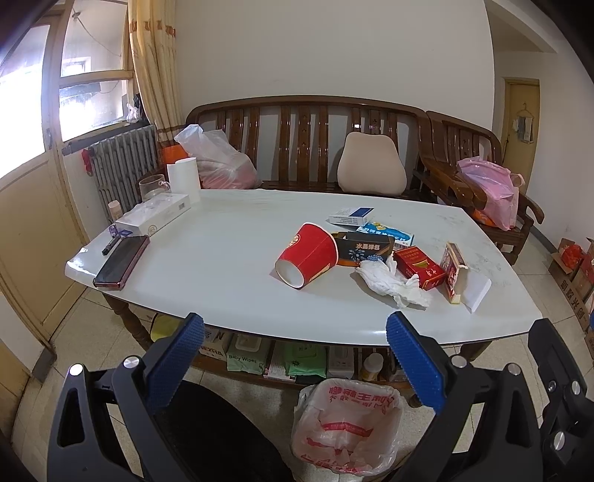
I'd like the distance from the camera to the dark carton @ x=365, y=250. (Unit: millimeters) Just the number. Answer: 354
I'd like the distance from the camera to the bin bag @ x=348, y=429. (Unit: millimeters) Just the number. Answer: 508
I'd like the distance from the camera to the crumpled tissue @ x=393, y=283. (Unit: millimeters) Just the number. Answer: 291
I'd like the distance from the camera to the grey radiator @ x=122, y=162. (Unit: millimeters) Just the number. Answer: 943
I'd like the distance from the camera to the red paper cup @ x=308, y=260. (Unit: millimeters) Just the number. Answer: 318
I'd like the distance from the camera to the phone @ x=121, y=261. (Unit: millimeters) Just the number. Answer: 359
